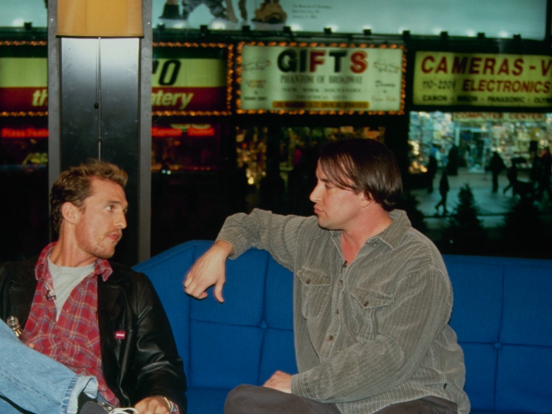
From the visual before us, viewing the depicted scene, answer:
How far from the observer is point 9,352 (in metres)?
2.22

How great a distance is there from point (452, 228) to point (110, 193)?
3215 mm

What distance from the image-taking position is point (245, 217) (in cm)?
294

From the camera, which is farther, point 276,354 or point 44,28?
point 44,28

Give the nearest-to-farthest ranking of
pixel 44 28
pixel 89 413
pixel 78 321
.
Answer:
pixel 89 413 < pixel 78 321 < pixel 44 28

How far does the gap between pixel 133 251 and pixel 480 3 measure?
2.29 m

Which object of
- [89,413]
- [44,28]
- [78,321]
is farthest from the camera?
[44,28]

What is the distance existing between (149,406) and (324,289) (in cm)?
62

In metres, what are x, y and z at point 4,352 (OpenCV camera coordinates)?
(-0.67, 0.36, 2.22)

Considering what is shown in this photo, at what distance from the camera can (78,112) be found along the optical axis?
14.9ft

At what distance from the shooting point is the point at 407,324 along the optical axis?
2.44m

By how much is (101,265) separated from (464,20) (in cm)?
310

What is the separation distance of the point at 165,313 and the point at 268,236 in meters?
0.40

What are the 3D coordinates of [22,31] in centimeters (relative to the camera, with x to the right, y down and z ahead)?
(-135, -94, 483)

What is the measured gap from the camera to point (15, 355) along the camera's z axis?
87.4 inches

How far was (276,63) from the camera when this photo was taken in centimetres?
502

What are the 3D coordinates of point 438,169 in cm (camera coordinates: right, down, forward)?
(92, -22, 536)

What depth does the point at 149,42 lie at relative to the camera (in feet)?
15.2

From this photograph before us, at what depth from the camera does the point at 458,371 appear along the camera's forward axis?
258 cm

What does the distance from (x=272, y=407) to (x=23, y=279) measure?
83cm

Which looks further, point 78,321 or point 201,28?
point 201,28

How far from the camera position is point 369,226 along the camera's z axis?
2.62 meters

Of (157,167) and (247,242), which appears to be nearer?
(247,242)
